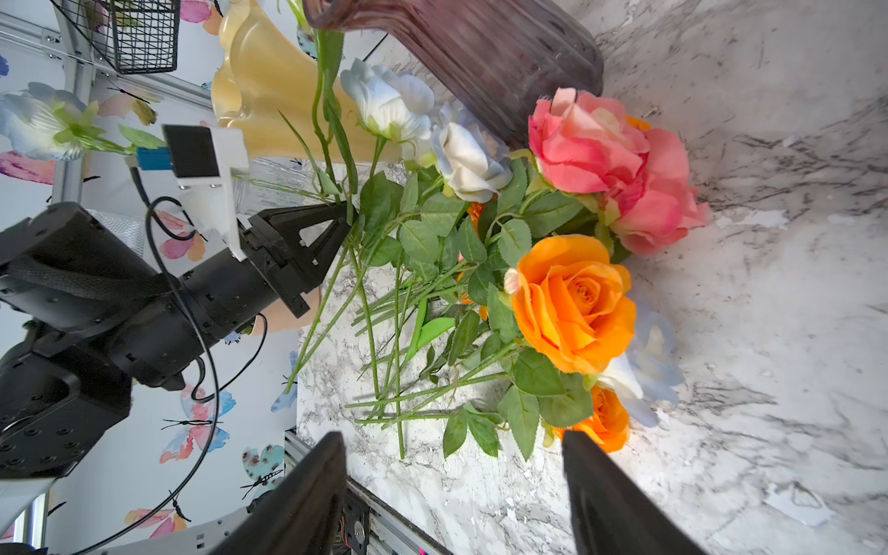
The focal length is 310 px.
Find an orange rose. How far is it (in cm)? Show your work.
Location: (575, 311)
Edges: (530, 345), (615, 264)
Size in pixels = √((615 - 530)² + (345 - 264)²) = 117 px
Real size ≈ 6.8 cm
Depth = focal length × real size / size in pixels = 310 × 6.8 / 117 = 18.0 cm
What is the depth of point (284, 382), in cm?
78.9
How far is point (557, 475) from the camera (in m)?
0.278
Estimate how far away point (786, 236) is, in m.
0.184
